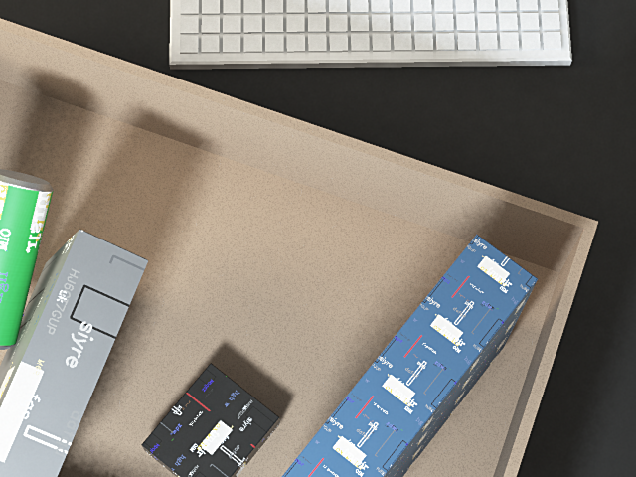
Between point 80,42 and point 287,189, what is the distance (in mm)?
235

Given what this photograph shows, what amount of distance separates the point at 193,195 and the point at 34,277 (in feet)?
0.501

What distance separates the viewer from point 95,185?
128.2 cm

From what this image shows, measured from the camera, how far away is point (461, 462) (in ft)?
3.960

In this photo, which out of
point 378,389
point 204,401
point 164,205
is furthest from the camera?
point 164,205

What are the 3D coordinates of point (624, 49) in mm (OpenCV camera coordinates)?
(276, -171, 1331)

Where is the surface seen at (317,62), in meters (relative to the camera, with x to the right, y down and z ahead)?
(0.000, -0.157, 1.311)

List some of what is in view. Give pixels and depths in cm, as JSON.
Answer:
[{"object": "box", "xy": [212, 428], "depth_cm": 118.7}]

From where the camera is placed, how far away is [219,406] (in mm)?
1193

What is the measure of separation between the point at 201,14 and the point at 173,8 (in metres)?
0.026

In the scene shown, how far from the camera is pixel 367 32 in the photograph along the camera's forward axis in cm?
131.9

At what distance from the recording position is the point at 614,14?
4.402 ft

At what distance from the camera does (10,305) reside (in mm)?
1139

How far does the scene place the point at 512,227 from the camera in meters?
1.201

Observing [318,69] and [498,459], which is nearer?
[498,459]

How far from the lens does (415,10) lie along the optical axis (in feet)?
4.340

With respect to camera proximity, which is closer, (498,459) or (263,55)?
(498,459)

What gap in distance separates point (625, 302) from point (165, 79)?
0.430 meters
